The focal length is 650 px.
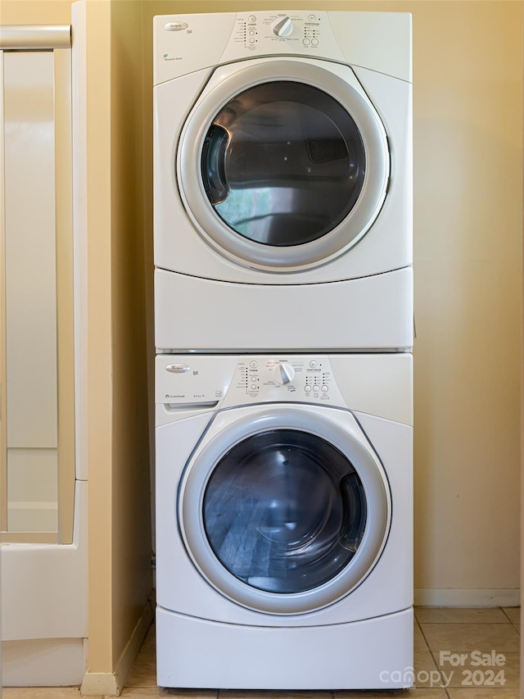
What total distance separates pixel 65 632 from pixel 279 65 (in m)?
1.46

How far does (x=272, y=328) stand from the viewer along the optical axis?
1552 mm

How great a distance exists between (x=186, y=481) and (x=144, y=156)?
114cm

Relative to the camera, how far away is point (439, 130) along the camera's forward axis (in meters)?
2.11

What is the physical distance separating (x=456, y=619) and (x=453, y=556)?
194 millimetres

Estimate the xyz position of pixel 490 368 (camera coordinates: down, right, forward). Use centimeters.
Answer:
(6, 75, 214)

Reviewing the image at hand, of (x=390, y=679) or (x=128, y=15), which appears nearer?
(x=390, y=679)

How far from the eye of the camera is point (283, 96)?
152cm

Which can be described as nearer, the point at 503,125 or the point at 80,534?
the point at 80,534

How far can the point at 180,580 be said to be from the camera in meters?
1.55

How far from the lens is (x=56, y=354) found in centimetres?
163

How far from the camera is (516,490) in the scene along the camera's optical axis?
2.14m

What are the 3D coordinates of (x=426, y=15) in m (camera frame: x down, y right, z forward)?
(-1.07, 0.53, 2.09)

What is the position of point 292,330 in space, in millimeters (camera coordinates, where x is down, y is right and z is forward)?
(-45, 73, 1552)

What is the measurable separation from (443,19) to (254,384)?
4.59 ft

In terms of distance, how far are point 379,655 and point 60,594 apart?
2.59 feet

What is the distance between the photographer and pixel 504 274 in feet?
6.98

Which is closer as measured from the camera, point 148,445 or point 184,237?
point 184,237

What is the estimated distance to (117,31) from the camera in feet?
5.53

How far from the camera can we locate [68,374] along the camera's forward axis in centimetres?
163

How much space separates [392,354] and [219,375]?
42 centimetres
